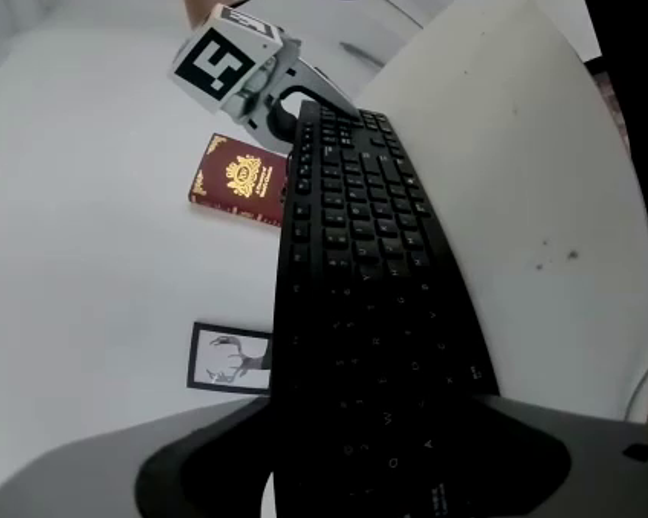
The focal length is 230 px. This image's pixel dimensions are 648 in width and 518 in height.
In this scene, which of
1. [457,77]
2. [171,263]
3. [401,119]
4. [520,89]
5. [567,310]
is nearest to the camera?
[567,310]

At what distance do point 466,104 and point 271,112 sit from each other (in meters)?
0.201

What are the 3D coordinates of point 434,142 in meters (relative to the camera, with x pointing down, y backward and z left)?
(-0.120, -0.207, -0.109)

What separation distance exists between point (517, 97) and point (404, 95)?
0.180 metres

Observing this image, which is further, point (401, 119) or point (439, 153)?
point (401, 119)

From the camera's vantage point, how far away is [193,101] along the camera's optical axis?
1.754 feet

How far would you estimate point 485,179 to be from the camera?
0.150 metres

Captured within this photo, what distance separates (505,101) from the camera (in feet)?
0.448

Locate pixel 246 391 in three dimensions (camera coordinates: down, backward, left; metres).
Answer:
(0.308, -0.487, 0.188)

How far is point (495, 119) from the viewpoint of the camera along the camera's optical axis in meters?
0.144

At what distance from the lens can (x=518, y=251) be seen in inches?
4.66

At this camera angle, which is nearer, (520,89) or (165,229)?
(520,89)

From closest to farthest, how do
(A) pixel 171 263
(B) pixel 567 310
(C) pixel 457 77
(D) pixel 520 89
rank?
(B) pixel 567 310
(D) pixel 520 89
(C) pixel 457 77
(A) pixel 171 263

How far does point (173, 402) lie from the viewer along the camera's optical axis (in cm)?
42.8

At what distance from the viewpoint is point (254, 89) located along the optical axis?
0.212 m

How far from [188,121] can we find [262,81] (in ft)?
1.529

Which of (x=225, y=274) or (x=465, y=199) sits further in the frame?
(x=225, y=274)

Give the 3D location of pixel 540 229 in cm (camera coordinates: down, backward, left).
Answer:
(-2.1, -10.7, -13.2)

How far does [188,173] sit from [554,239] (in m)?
0.654

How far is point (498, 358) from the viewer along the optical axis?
0.114 meters

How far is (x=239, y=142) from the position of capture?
1.724 ft

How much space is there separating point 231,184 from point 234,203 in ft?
0.156

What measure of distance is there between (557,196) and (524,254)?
0.140ft
